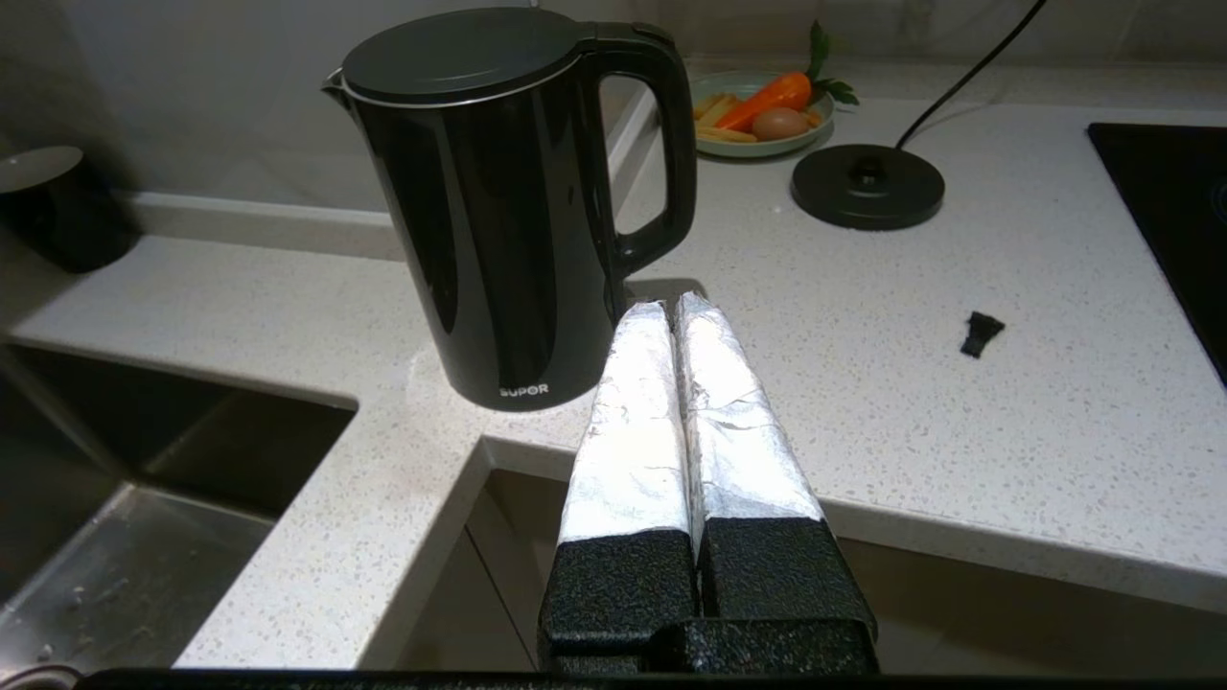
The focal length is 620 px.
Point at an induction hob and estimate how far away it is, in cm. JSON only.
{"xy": [1165, 161], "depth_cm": 60.5}
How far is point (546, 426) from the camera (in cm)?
43.3
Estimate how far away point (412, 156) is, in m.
0.318
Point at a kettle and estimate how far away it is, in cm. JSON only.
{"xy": [462, 87], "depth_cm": 29.6}
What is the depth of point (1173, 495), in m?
0.364
